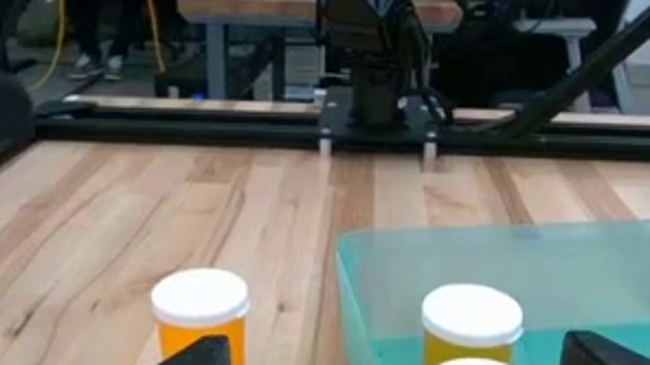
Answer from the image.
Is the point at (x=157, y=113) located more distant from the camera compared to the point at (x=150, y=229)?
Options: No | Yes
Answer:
Yes
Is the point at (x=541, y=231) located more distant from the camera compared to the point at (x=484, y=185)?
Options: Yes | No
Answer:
No
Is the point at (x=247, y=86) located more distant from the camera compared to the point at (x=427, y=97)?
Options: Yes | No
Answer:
Yes
